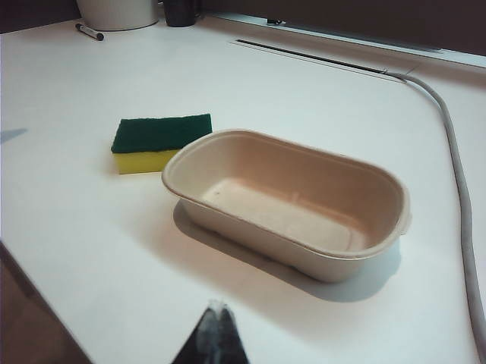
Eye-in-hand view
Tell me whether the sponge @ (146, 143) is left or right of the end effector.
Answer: left
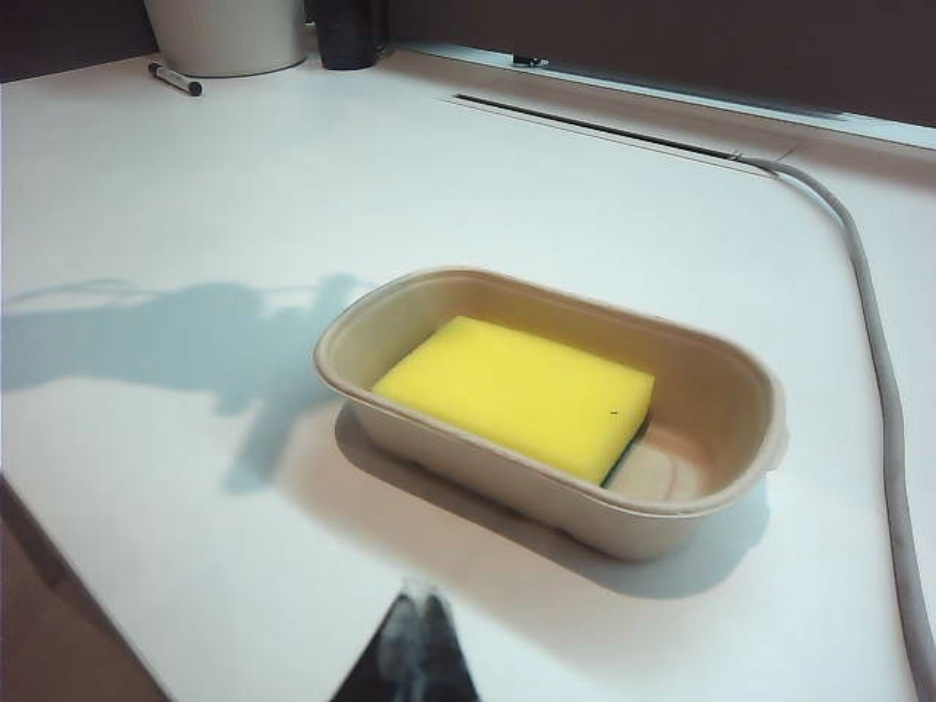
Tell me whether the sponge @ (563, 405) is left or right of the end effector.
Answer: right
